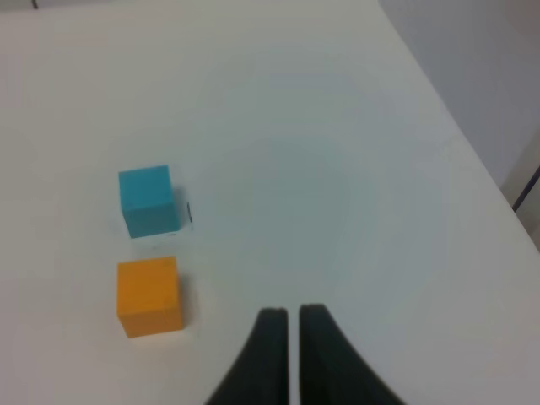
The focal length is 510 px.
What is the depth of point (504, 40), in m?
0.56
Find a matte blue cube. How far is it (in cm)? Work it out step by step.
Location: (147, 197)
Edges: (142, 169), (153, 234)
Span in pixels = sqrt((153 - 142)^2 + (234 - 169)^2) = 66 px
Real span: about 5.4 cm
Distance = focal length * real span / span in pixels = 510 * 5.4 / 66 = 41.7 cm
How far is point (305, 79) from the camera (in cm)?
57.1
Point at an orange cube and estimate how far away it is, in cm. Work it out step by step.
Location: (148, 310)
Edges: (142, 260), (152, 333)
Span in pixels = sqrt((152 - 142)^2 + (333 - 260)^2) = 74 px
Real span: about 5.3 cm
Distance = focal length * real span / span in pixels = 510 * 5.3 / 74 = 36.5 cm
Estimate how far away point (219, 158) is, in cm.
49.1
